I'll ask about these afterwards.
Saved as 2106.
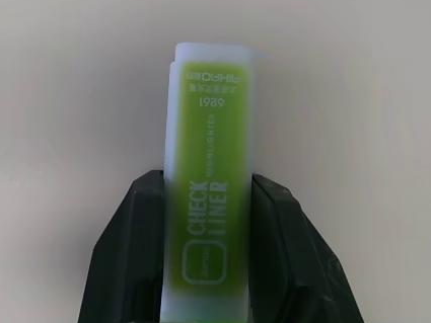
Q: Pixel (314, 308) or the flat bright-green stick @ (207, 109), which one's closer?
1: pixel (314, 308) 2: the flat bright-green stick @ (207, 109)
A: 1
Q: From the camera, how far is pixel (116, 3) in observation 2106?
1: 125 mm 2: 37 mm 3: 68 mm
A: 1
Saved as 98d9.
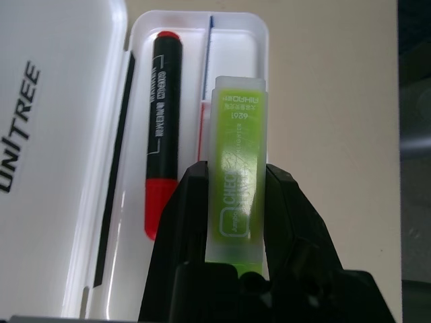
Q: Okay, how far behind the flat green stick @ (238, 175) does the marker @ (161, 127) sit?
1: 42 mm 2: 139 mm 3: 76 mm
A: 1
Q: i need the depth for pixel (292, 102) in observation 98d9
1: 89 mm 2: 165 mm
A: 2
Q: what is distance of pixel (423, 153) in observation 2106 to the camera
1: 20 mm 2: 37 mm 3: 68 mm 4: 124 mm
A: 4
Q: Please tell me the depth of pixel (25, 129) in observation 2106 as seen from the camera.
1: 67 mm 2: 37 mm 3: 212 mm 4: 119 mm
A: 4
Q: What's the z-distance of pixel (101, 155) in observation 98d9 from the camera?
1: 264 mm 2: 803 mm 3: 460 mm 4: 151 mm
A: 4
